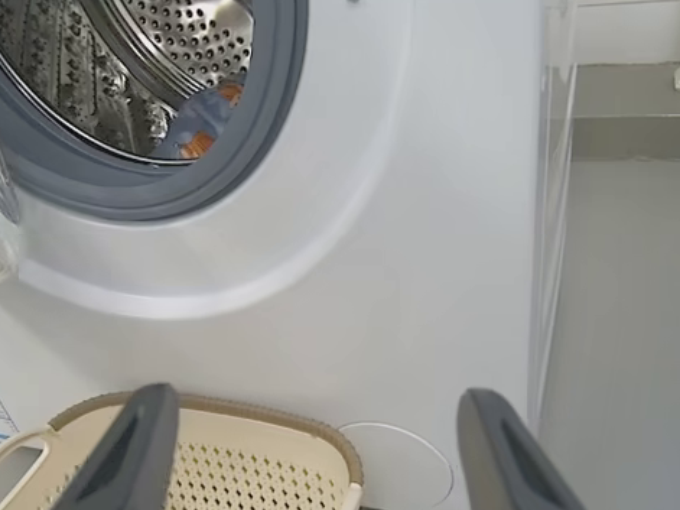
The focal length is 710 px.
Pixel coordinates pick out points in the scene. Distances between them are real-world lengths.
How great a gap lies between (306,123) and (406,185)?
0.232 feet

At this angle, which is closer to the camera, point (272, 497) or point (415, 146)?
point (415, 146)

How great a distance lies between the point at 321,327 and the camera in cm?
48.6

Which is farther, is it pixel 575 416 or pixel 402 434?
pixel 575 416

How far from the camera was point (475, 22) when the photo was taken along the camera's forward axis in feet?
1.145

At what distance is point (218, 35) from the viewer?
74.9 centimetres

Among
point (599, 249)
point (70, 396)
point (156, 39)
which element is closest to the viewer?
point (70, 396)

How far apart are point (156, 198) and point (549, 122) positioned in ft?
0.849

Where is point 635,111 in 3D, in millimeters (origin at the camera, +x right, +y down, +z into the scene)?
(434, -208, 1082)

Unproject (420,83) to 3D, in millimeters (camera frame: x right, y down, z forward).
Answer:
(41, -88, 373)

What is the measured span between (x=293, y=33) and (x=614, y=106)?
0.834 metres

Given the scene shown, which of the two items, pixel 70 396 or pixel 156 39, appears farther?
pixel 156 39

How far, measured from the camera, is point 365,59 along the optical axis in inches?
15.39

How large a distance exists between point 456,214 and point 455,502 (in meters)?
0.254

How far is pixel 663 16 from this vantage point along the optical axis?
3.527 ft

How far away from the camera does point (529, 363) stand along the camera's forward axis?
44.9 centimetres

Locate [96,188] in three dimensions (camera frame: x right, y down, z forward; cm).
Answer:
(-17.6, -4.7, 50.5)

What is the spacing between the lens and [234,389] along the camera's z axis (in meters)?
0.548

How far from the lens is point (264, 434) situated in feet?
1.795

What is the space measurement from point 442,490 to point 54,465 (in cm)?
30.5

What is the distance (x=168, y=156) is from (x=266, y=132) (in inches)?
7.80

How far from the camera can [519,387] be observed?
0.458 metres

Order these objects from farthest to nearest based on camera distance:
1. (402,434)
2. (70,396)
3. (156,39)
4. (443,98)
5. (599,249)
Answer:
(599,249), (156,39), (70,396), (402,434), (443,98)
